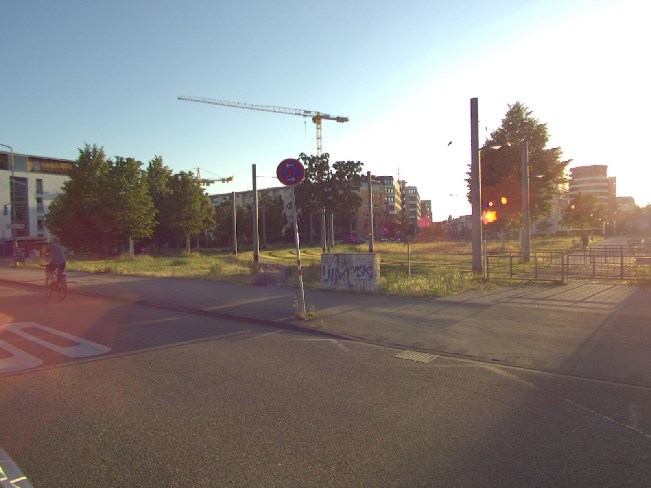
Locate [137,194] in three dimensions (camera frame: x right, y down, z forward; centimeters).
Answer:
(-1477, -380, 3121)

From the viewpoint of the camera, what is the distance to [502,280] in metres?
12.9

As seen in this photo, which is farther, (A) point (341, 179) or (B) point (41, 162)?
(B) point (41, 162)

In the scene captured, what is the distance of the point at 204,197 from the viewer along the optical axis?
41.6 metres

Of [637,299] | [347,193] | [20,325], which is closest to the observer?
[20,325]

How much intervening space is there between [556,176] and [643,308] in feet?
79.3

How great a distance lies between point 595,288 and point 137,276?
16767 mm

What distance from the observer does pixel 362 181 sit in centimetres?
1511

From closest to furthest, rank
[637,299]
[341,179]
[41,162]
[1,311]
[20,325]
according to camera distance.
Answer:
[20,325] < [637,299] < [1,311] < [341,179] < [41,162]

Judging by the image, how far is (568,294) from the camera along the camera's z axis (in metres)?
9.50

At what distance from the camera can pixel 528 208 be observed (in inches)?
1066

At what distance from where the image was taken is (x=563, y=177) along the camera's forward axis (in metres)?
28.5

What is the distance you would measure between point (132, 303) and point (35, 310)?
7.17ft

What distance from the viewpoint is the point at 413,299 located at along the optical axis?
935 cm

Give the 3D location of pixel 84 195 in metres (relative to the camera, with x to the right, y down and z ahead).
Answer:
(-23.32, -4.52, 38.21)

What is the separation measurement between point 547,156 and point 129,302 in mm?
26869

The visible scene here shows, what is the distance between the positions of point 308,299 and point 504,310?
167 inches

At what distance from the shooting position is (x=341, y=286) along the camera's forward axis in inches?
439

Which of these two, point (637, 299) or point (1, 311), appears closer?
point (637, 299)

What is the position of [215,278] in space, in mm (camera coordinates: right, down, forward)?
(-4255, 1300, 15569)

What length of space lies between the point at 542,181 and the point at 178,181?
106 feet

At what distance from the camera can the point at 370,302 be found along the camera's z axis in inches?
362

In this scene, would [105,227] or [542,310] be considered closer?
[542,310]
